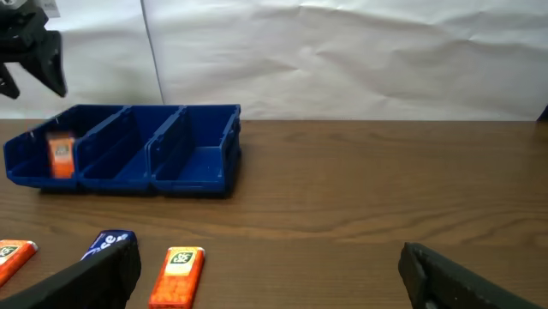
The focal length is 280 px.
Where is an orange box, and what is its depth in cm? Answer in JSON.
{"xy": [174, 291], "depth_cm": 25.1}
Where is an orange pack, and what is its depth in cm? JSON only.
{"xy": [18, 250], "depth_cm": 29.5}
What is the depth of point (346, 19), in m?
0.493
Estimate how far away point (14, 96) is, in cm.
36.0
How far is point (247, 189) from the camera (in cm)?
40.8
